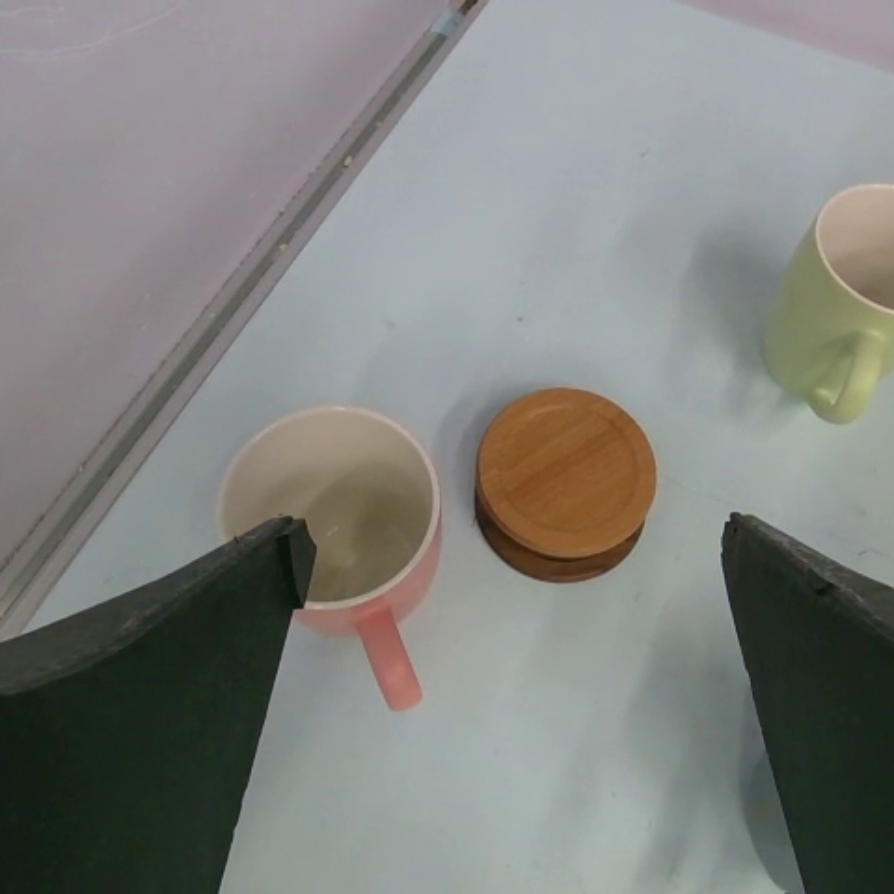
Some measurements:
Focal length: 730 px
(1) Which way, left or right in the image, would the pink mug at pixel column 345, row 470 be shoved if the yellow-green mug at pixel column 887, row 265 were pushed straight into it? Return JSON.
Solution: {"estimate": "left"}
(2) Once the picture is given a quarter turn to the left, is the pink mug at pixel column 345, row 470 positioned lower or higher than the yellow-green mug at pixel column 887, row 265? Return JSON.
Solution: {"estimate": "lower"}
